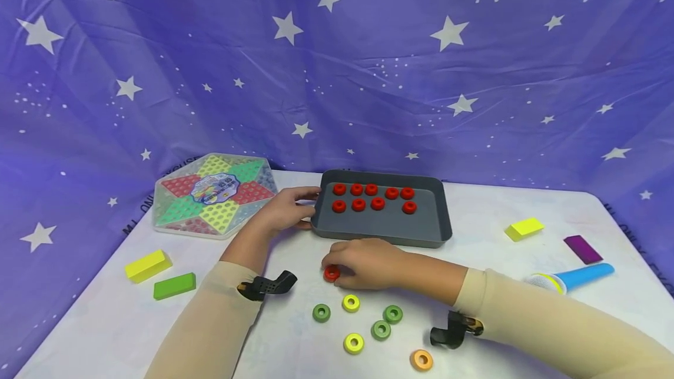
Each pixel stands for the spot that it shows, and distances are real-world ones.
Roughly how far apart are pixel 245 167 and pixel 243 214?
0.17 m

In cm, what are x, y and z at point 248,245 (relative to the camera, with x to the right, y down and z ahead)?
(-13.3, 9.4, 40.7)

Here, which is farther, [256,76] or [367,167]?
[367,167]

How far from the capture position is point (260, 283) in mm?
398

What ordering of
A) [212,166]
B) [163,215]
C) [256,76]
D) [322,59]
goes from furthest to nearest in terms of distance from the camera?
[212,166] > [163,215] > [256,76] > [322,59]

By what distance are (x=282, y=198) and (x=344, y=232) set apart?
147 millimetres

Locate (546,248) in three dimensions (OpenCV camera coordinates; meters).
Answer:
(0.403, 0.126, 0.509)

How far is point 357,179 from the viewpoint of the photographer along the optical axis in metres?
0.61

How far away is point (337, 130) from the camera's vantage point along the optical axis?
0.56 m

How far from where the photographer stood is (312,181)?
0.69 metres

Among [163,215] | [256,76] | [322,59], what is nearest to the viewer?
[322,59]

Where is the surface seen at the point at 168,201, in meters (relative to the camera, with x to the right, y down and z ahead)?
(-0.364, 0.028, 0.590)

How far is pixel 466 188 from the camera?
25.36 inches

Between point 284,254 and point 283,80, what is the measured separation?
1.161 feet

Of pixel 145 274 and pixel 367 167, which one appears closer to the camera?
pixel 145 274

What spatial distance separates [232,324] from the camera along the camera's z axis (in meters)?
0.36

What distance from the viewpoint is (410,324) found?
1.376 feet

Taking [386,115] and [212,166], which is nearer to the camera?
[386,115]

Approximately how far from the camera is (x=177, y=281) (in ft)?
1.51

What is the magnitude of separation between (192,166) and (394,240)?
514 mm

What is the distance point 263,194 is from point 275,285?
25.5 centimetres

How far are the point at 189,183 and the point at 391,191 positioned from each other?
1.521 feet

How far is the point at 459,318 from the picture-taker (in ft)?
1.18
